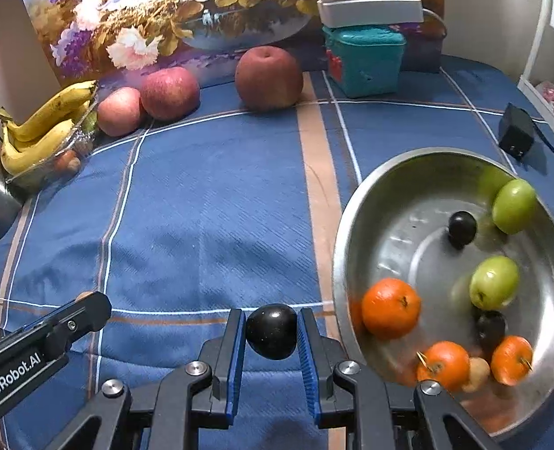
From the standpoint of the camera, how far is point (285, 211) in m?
0.22

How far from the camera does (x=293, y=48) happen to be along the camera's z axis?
31.4 centimetres

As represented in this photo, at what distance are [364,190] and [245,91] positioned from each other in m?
0.18

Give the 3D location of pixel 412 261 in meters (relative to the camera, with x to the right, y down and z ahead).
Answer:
(0.105, 0.027, 0.192)

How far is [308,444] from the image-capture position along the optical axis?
0.14 meters

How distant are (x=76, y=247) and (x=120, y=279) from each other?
8.8 cm

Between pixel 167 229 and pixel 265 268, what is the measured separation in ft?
0.33

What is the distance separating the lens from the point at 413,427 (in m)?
0.06

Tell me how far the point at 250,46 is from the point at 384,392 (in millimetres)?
386

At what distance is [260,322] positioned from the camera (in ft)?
0.39

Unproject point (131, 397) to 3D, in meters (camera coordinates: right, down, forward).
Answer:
(-0.044, 0.051, 0.061)

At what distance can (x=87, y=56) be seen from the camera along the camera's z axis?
0.907 ft

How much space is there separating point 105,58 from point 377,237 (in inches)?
16.82

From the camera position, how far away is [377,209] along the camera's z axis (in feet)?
0.65

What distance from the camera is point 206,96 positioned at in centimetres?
33.8

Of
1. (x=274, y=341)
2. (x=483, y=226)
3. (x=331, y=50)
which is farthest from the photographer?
(x=331, y=50)

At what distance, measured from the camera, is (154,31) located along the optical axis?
27.4cm

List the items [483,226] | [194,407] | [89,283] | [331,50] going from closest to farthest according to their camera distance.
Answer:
[194,407] < [483,226] < [89,283] < [331,50]

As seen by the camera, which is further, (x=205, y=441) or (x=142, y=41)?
(x=142, y=41)

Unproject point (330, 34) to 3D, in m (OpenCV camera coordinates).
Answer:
(0.062, -0.217, 0.251)

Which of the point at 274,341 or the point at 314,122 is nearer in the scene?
the point at 274,341

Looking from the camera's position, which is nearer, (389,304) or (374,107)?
(389,304)

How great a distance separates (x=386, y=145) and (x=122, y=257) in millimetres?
277
